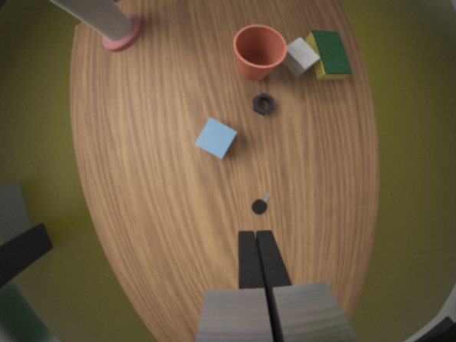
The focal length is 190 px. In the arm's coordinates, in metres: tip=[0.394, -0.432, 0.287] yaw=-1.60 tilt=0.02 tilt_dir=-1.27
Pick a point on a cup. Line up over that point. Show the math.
Cup: at (258, 51)
Going straight down, the gripper lands at: (239, 176)
Gap right in the picture ≈ 0.034 m
Gap up in the picture ≈ 0.212 m
Picture right, in the arm's axes = (cos(yaw), sin(yaw)) = (cos(-1.60), sin(-1.60)) = (-0.029, -1.000)
Picture up, in the arm's axes = (-sin(yaw), cos(yaw)) = (1.000, -0.029)
Move = gap right × picture right + gap up × picture up = 0.034 × (-0.029, -1.000) + 0.212 × (1.000, -0.029) = (0.211, -0.040) m
Goal = tip + move = (0.394, -0.432) + (0.211, -0.040) = (0.605, -0.472) m
Distance to move = √(0.211² + (-0.040)²) = 0.215 m
Lined up already (within 0.02 m)? 0.215 ≥ 0.02, so no
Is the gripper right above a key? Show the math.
Key: at (260, 204)
Going straight down, the gripper lands at: (239, 176)
Gap right in the picture ≈ 0.035 m
Gap up in the picture ≈ -0.050 m
Picture right, in the arm's axes = (cos(yaw), sin(yaw)) = (cos(-1.60), sin(-1.60)) = (-0.029, -1.000)
Picture up, in the arm's axes = (-sin(yaw), cos(yaw)) = (1.000, -0.029)
Move = gap right × picture right + gap up × picture up = 0.035 × (-0.029, -1.000) + (-0.050) × (1.000, -0.029) = (-0.051, -0.034) m
Goal = tip + move = (0.394, -0.432) + (-0.051, -0.034) = (0.343, -0.466) m
Distance to move = √((-0.051)² + (-0.034)²) = 0.061 m
Lined up (within 0.02 m)? 0.061 ≥ 0.02, so no
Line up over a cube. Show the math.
Cube: at (216, 137)
Going straight down, the gripper lands at: (239, 176)
Gap right in the picture ≈ -0.035 m
Gap up in the picture ≈ 0.065 m
Picture right, in the arm's axes = (cos(yaw), sin(yaw)) = (cos(-1.60), sin(-1.60)) = (-0.029, -1.000)
Picture up, in the arm's axes = (-sin(yaw), cos(yaw)) = (1.000, -0.029)
Move = gap right × picture right + gap up × picture up = -0.035 × (-0.029, -1.000) + 0.065 × (1.000, -0.029) = (0.066, 0.033) m
Goal = tip + move = (0.394, -0.432) + (0.066, 0.033) = (0.460, -0.399) m
Distance to move = √(0.066² + 0.033²) = 0.074 m
Lined up already (within 0.02 m)? 0.074 ≥ 0.02, so no
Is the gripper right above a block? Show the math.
Block: at (299, 57)
Going straight down, the gripper lands at: (239, 176)
Gap right in the picture ≈ 0.095 m
Gap up in the picture ≈ 0.197 m
Picture right, in the arm's axes = (cos(yaw), sin(yaw)) = (cos(-1.60), sin(-1.60)) = (-0.029, -1.000)
Picture up, in the arm's axes = (-sin(yaw), cos(yaw)) = (1.000, -0.029)
Move = gap right × picture right + gap up × picture up = 0.095 × (-0.029, -1.000) + 0.197 × (1.000, -0.029) = (0.194, -0.101) m
Goal = tip + move = (0.394, -0.432) + (0.194, -0.101) = (0.588, -0.533) m
Distance to move = √(0.194² + (-0.101)²) = 0.219 m
Lined up (within 0.02 m)? 0.219 ≥ 0.02, so no
